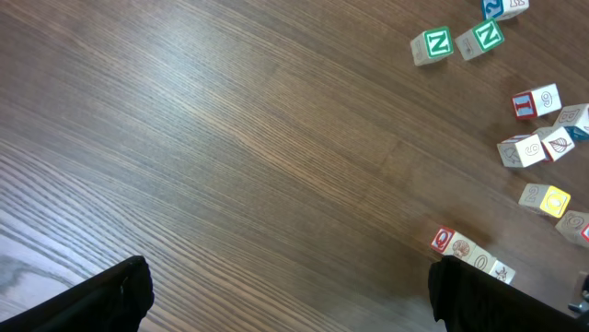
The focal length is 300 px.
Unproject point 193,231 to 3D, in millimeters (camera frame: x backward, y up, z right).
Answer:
(-335, -72, -113)

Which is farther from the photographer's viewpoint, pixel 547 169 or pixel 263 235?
pixel 547 169

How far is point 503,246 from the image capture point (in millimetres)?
367

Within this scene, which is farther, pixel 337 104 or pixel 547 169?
pixel 547 169

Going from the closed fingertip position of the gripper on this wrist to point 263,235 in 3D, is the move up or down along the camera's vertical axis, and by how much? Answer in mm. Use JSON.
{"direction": "down", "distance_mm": 45}

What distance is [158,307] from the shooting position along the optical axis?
1.098 ft

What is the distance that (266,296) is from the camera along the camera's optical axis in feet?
1.129

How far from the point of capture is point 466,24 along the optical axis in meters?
0.354

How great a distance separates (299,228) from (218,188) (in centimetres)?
10.2

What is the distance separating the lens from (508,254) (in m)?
0.368

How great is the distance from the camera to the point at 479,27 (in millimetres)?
324

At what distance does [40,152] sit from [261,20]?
280 millimetres

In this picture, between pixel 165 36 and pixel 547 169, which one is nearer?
pixel 165 36

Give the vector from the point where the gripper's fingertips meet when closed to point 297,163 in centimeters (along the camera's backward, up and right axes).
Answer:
(-24.7, 3.7, 0.4)

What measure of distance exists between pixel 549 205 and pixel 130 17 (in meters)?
0.514

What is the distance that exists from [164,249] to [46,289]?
13.3cm

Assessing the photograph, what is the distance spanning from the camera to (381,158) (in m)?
0.351

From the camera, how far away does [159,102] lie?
0.327 meters

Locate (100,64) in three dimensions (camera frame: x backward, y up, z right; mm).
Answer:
(-321, 111, -210)

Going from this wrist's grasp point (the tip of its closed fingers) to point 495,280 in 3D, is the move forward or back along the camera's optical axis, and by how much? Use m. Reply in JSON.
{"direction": "back", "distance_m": 0.021}

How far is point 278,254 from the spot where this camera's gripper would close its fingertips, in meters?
0.258

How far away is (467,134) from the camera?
35.9 centimetres

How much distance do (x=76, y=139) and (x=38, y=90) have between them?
0.212ft

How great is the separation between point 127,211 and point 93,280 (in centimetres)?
28.8

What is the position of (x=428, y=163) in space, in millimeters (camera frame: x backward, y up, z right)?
(-356, 3, 160)
